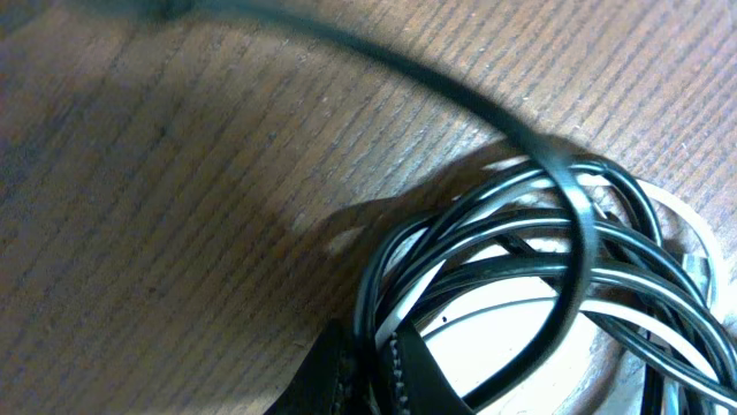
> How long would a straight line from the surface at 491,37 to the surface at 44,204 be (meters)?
0.108 m
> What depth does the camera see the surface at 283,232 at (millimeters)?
90 mm
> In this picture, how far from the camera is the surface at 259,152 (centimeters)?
8.6 cm
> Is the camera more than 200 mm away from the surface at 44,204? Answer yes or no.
no
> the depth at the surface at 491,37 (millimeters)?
86 mm
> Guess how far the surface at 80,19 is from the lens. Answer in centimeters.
7.6 cm
